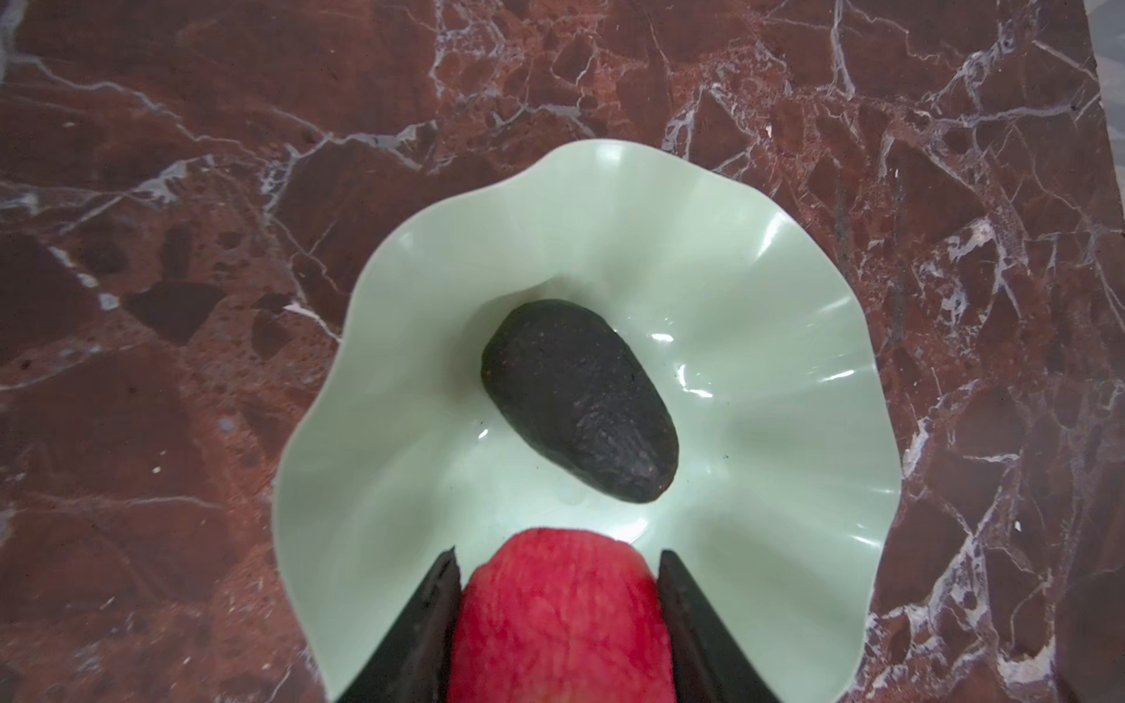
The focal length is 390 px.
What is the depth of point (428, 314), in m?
0.130
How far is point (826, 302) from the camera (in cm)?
15.8
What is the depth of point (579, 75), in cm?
20.1
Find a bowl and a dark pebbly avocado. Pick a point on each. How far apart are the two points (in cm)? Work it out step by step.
Bowl: at (619, 230), depth ~ 15.2 cm
Dark pebbly avocado: at (568, 384), depth ~ 13.8 cm
Difference across the image ~ 5.8 cm
Depth difference = 15.2 - 13.8 = 1.4 cm
Straight-line distance = sqrt(difference across the image**2 + depth difference**2) = sqrt(5.8**2 + 1.4**2) = 6.0 cm
